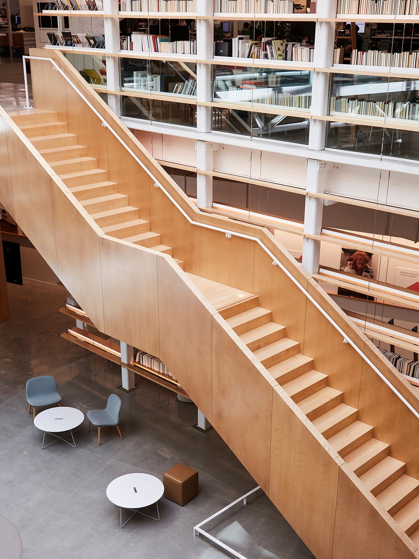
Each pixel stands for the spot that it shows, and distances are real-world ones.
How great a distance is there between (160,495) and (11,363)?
528 centimetres

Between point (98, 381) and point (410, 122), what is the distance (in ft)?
24.0

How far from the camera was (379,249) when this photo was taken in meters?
7.96

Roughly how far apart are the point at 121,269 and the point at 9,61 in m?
15.8

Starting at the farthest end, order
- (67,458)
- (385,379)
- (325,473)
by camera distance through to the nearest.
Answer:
(67,458) → (385,379) → (325,473)

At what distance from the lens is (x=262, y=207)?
9273mm

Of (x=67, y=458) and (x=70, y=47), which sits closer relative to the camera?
(x=67, y=458)

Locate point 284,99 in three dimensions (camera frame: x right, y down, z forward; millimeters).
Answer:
(1033, -2487, 8273)

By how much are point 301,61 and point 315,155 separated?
50.1 inches

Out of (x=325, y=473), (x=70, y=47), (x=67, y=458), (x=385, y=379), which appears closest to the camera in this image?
(x=325, y=473)

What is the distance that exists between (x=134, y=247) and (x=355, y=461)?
401 centimetres

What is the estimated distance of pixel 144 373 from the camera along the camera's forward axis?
35.1 feet

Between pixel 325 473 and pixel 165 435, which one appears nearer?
pixel 325 473

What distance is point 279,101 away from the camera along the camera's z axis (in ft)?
27.4

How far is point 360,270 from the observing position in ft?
32.3

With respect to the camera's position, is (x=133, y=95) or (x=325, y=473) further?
(x=133, y=95)

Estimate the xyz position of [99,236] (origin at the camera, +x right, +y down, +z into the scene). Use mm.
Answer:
(-1568, -607, 8492)

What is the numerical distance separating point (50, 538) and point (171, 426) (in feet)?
9.56

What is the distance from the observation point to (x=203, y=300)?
7.43 m

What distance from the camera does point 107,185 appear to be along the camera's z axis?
1038 centimetres

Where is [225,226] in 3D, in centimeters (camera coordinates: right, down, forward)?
(25, -81, 909)

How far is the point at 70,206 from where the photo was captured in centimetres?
875

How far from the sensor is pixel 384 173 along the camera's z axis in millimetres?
7684
